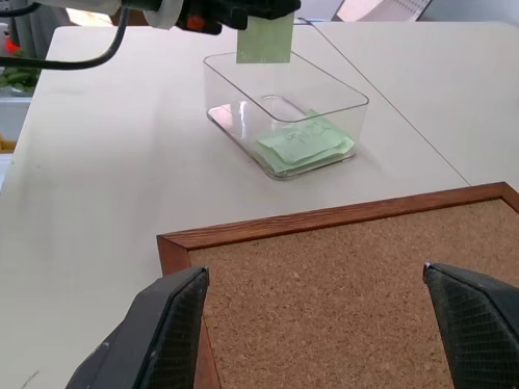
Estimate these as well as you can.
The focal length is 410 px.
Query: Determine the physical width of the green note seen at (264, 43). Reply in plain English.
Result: From the image, the width of the green note seen at (264, 43) is estimated at 47mm.
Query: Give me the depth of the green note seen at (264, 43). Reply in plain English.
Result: The green note seen at (264, 43) is at a depth of 342mm.
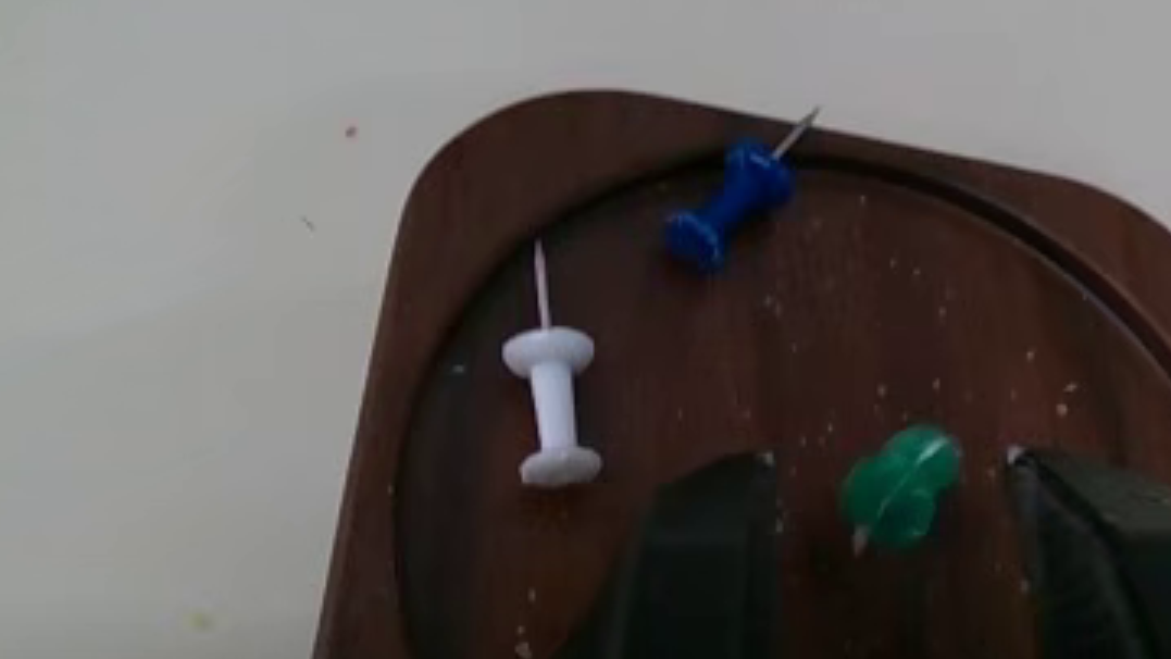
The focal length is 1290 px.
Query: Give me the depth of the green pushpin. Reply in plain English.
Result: The green pushpin is at a depth of 123mm.
